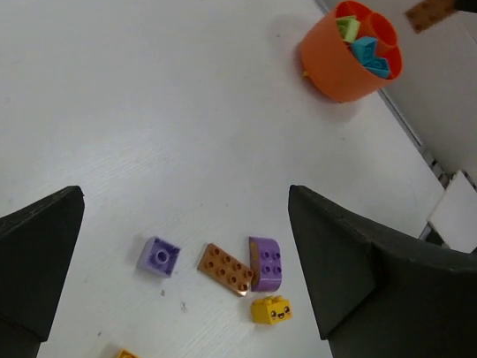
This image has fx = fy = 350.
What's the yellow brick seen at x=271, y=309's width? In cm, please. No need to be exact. 3 centimetres
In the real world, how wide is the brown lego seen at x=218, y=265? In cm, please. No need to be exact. 3 centimetres
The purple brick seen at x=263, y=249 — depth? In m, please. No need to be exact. 0.40 metres
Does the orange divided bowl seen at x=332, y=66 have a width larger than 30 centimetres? No
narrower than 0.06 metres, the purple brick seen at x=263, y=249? Yes
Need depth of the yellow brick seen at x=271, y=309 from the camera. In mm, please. 368 millimetres
